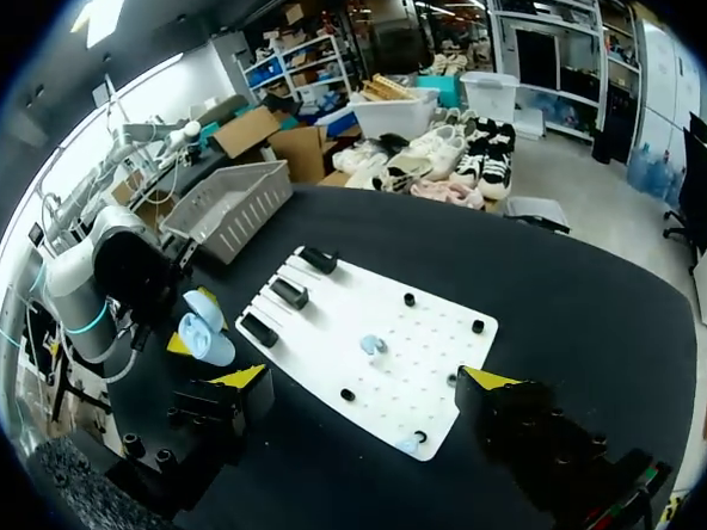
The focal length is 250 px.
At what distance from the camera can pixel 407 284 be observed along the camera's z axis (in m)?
0.299

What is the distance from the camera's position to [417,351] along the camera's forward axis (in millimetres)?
234

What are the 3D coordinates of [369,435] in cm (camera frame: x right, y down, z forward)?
(1.4, 16.0, 19.8)

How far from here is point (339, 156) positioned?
40.72 inches

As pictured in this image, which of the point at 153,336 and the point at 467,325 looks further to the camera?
the point at 153,336

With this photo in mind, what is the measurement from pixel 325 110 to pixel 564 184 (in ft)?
10.052

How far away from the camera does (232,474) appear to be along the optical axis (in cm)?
19.2

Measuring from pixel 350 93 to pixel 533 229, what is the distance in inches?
140.18

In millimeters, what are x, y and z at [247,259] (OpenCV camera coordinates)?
(-191, -11, 427)

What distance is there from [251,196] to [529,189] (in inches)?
72.32

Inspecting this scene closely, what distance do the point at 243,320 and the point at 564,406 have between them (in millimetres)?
377

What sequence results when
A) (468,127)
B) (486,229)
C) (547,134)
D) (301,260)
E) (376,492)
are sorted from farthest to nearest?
(547,134)
(468,127)
(301,260)
(486,229)
(376,492)

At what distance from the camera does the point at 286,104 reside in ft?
10.914

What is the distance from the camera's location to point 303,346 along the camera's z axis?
27.4cm

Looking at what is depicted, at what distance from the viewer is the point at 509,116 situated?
943 mm

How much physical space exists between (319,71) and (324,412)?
421.9cm

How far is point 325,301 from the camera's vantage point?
1.010ft

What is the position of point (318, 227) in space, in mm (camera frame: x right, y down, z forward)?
(-60, -64, 425)

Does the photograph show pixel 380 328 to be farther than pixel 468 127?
No

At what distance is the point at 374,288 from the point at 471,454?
21.3cm

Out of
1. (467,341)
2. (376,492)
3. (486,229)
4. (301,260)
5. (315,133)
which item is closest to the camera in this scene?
(376,492)

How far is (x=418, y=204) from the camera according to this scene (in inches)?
15.47

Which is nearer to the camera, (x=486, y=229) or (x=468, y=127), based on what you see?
(x=486, y=229)
